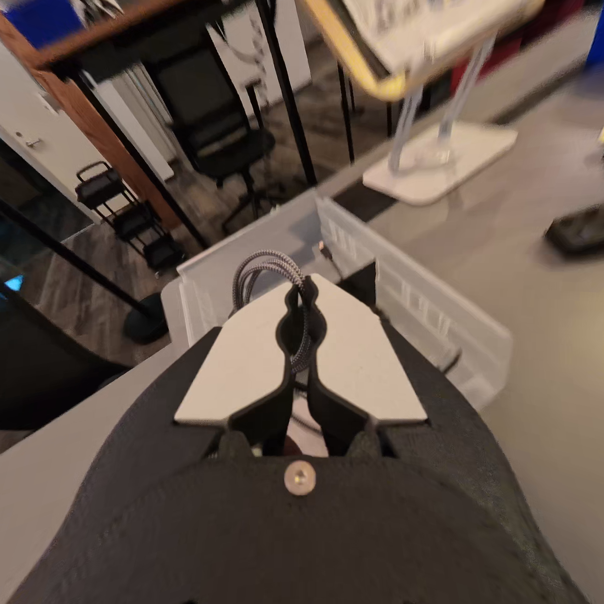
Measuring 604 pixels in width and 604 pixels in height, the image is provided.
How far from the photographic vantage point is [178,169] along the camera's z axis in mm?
3570

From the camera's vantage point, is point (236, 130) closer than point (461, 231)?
No

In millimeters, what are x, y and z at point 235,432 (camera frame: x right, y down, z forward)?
(-16, 31, 60)

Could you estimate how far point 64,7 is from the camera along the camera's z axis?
0.88m

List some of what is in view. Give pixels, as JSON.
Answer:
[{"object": "clear bin", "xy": [425, 310]}]

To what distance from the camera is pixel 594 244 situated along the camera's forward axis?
0.27 m

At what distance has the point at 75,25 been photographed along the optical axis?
3.019 ft

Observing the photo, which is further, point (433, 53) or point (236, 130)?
point (236, 130)

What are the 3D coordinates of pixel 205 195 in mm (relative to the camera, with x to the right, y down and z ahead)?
(-1056, -1170, 2775)

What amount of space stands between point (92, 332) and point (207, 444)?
7.678ft

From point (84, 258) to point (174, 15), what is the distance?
253.5 cm

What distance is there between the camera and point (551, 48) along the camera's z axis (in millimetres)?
592

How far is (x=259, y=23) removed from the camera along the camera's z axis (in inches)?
127.27

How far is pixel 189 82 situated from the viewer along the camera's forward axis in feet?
5.22

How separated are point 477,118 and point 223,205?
2340 millimetres

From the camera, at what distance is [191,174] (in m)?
3.29

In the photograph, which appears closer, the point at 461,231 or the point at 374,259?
the point at 374,259

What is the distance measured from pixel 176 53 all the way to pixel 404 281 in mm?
2133
